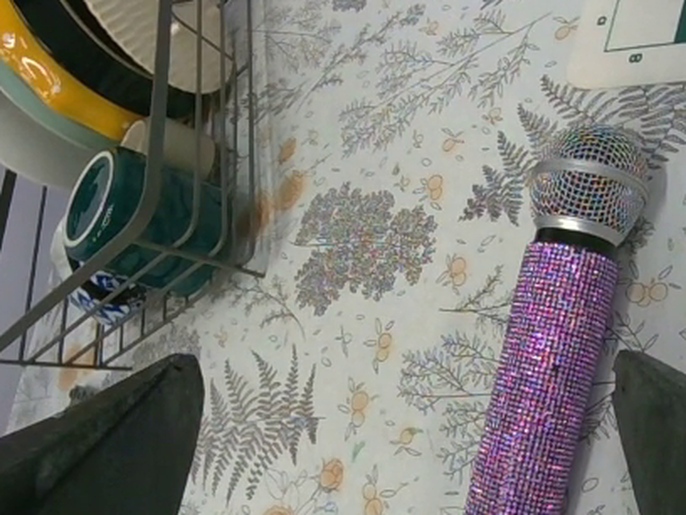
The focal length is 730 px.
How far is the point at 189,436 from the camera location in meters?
0.141

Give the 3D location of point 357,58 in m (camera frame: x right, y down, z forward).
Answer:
(0.012, -0.142, 0.526)

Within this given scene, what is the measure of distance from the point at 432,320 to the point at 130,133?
1.012 ft

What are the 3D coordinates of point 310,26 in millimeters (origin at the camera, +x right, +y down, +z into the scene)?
(-25, -184, 589)

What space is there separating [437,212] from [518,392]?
0.491 ft

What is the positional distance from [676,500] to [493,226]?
11.00 inches

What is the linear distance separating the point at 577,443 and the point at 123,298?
0.377m

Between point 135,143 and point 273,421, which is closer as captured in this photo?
point 273,421

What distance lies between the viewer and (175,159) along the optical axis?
546 millimetres

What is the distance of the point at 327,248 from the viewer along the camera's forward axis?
1.570 feet

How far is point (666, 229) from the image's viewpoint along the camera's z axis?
305 mm

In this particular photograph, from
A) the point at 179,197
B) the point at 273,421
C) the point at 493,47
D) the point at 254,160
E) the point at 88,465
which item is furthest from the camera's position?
the point at 254,160

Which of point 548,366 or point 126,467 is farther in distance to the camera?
point 548,366

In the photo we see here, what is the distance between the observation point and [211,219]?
507 millimetres

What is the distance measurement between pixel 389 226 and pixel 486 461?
18.5 centimetres

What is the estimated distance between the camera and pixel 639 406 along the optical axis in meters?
0.126

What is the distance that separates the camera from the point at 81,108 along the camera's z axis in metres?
0.576

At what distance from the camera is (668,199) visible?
12.19 inches

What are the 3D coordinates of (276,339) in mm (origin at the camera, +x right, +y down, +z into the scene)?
(-42, 54, 485)

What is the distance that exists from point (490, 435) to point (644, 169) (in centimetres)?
12.9

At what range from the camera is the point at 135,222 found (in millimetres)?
428

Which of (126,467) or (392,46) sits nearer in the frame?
(126,467)

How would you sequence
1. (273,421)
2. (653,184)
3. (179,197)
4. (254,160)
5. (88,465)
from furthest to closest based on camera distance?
(254,160)
(179,197)
(273,421)
(653,184)
(88,465)
